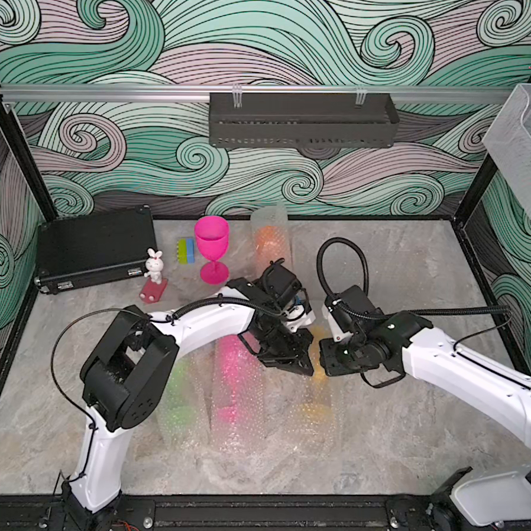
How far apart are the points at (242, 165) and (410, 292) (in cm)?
53.7
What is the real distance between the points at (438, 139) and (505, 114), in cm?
16.2
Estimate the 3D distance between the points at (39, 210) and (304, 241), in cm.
75.0
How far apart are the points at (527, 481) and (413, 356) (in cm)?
17.5
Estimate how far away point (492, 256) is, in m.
1.139
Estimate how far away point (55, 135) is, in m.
1.078
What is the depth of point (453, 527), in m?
0.649
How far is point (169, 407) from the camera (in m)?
0.790
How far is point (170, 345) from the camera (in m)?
0.521
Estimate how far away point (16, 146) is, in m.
1.061
